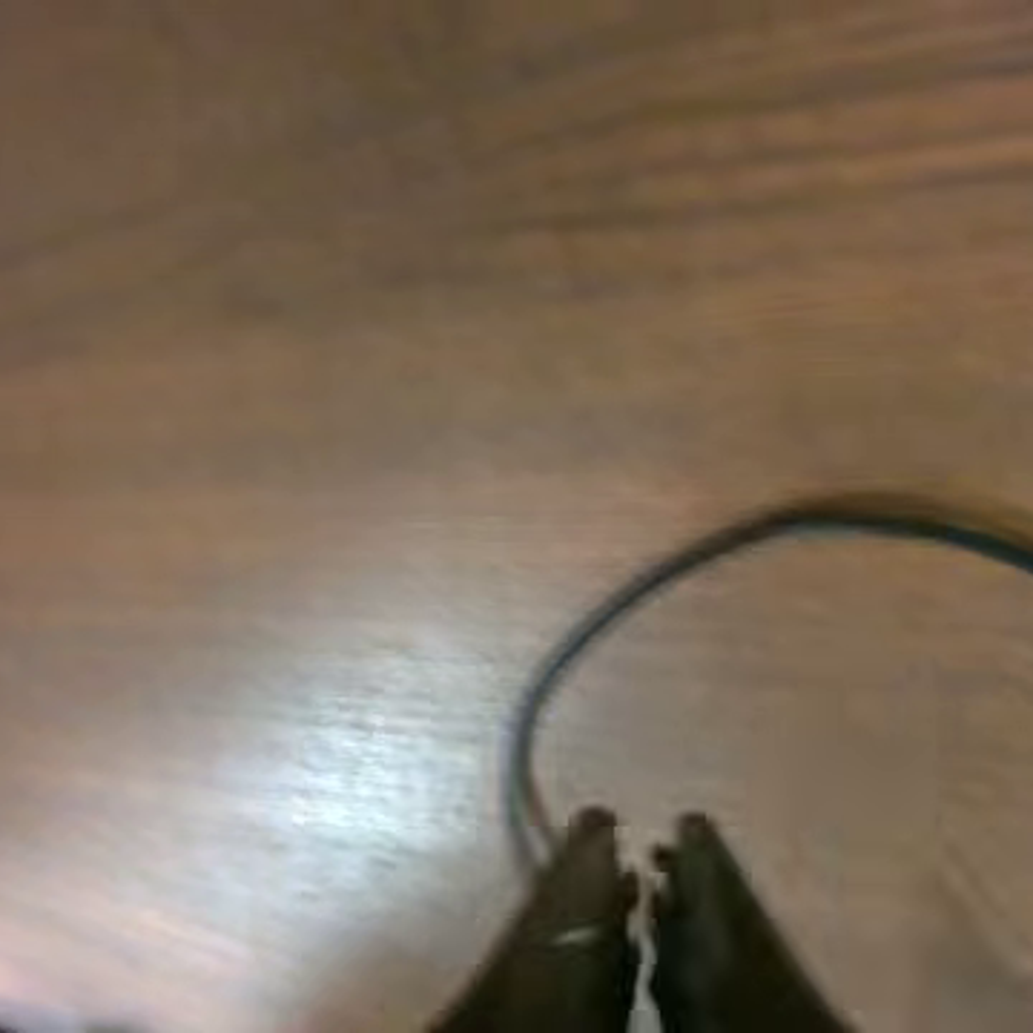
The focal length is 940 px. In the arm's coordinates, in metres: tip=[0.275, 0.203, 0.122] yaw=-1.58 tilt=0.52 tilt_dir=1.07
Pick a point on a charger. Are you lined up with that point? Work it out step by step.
Charger: at (893, 532)
Going straight down, the gripper lands at: (916, 573)
Error right in the picture ≈ -0.005 m
Error up in the picture ≈ 0.009 m
Picture right, in the arm's axes = (cos(yaw), sin(yaw)) = (cos(-1.58), sin(-1.58)) = (-0.009, -1.000)
Picture up, in the arm's axes = (-sin(yaw), cos(yaw)) = (1.000, -0.009)
Move = error right × picture right + error up × picture up = -0.005 × (-0.009, -1.000) + 0.009 × (1.000, -0.009) = (0.009, 0.005) m
Target = tip + move = (0.275, 0.203) + (0.009, 0.005) = (0.284, 0.208) m
Distance to move = √(0.009² + 0.005²) = 0.010 m
Lined up (within 0.02 m)? 0.010 < 0.02, so yes
